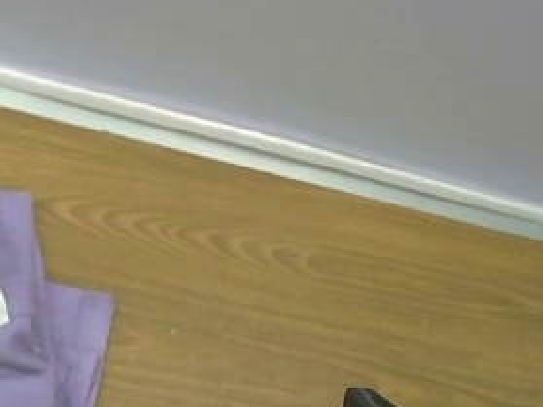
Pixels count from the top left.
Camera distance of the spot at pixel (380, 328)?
487 millimetres
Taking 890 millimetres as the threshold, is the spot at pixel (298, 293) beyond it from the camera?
no
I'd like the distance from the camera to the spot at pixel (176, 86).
513 millimetres
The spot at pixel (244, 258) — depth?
481 millimetres
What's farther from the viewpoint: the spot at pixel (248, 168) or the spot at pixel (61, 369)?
the spot at pixel (248, 168)
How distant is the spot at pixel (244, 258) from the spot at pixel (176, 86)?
124 millimetres
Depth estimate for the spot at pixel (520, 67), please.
484 millimetres
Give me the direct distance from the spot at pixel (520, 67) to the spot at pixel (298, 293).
188 millimetres
